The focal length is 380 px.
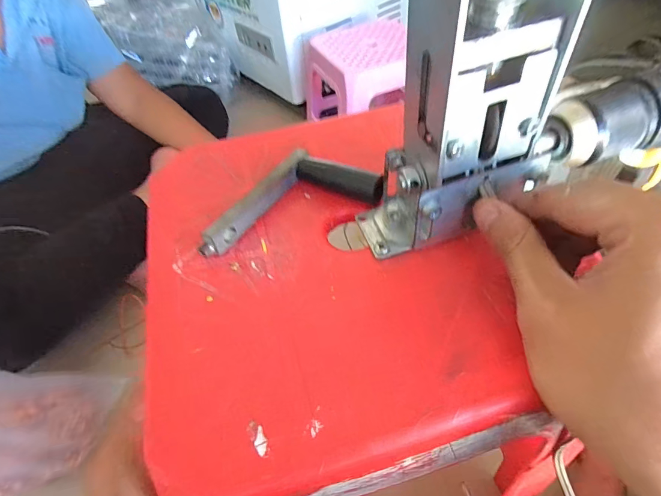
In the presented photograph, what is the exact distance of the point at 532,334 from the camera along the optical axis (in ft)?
0.530

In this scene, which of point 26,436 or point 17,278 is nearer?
point 26,436

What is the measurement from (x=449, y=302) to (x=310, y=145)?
169mm

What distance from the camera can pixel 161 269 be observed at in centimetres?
22.3

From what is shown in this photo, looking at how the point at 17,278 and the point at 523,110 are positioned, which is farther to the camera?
the point at 17,278

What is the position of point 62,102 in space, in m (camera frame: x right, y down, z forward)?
(-0.551, -0.297, 0.789)

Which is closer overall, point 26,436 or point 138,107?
point 26,436

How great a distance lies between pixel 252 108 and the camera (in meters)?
1.180

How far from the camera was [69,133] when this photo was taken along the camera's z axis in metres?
0.818

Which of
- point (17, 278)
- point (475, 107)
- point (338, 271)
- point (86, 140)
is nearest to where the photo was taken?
point (475, 107)

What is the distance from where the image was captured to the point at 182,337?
194 mm

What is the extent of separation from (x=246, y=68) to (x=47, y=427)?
1.088 m

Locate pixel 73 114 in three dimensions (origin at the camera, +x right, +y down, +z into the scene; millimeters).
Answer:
(-545, -283, 816)

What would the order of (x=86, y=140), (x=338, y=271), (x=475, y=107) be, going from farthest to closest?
(x=86, y=140) → (x=338, y=271) → (x=475, y=107)

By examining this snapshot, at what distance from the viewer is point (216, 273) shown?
0.223m

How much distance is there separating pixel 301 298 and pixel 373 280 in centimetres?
4.1

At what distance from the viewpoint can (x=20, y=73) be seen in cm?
70.4

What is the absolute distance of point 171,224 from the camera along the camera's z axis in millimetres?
248

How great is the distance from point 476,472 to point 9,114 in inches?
39.25

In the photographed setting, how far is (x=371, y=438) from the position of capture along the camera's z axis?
162 millimetres

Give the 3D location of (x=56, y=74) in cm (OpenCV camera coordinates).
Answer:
(-54.1, -34.1, 75.8)

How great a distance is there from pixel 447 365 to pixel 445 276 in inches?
1.94

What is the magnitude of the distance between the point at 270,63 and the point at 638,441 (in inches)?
45.17
